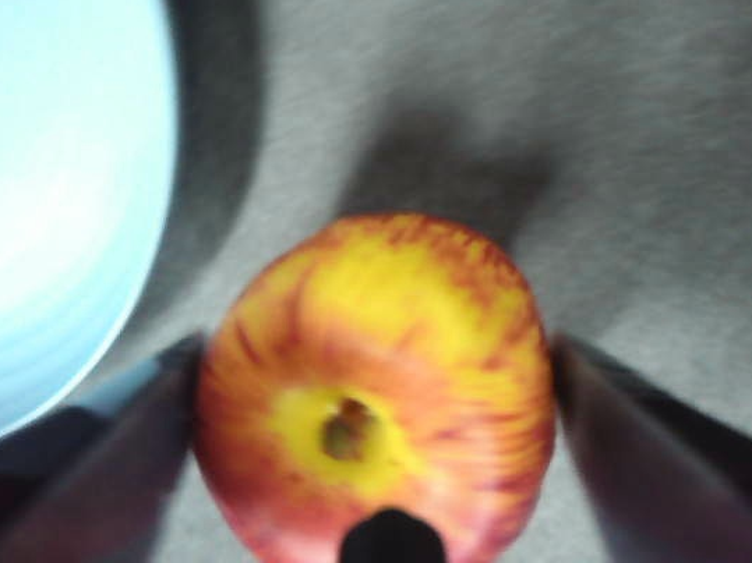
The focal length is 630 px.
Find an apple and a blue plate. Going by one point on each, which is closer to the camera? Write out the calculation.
Apple: at (376, 378), depth ≈ 10.2 cm
Blue plate: at (50, 145), depth ≈ 16.3 cm
Comparison: 10.2 < 16.3
Closer to the camera: apple
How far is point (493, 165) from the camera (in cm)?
15.4
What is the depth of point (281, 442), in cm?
10.7
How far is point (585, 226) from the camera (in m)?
0.154
